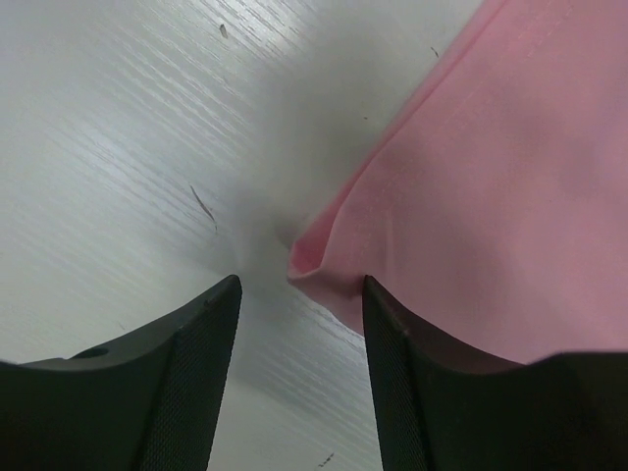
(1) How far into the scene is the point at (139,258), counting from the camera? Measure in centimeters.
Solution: That's 15.0 centimeters.
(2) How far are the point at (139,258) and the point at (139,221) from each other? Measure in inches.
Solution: Estimated: 0.6 inches.
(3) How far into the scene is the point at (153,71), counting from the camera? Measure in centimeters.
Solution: 12.4 centimeters.
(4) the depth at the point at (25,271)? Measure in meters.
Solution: Close to 0.152 meters.
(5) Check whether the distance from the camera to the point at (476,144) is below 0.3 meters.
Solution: Yes
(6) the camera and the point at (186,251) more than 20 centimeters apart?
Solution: No
